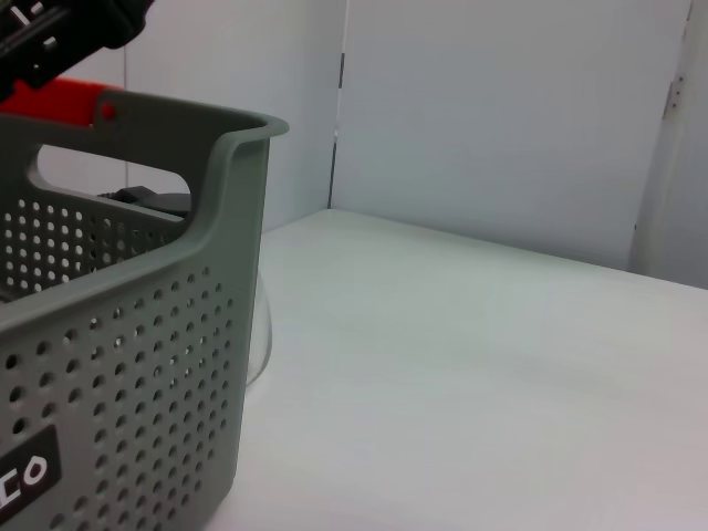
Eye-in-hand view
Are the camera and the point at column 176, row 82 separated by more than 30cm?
yes
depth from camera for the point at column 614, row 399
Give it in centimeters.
approximately 48.1cm
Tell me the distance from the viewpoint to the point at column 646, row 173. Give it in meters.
approximately 0.763m
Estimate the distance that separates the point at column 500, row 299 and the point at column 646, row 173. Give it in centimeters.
approximately 25.8cm
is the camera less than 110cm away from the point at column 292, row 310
yes
